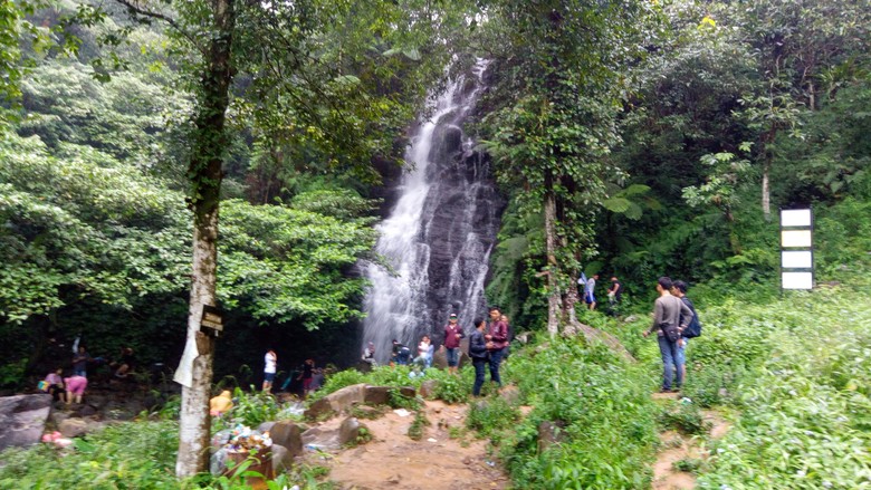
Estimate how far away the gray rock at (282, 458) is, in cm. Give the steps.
Endpoints: (277, 444), (277, 474)
Real span: about 34.7 cm
Apparent span = 474 - 444 = 30 px
Focal length: about 550 px
Distance = focal length * real span / apparent span = 550 * 34.7 / 30 = 636.2 cm
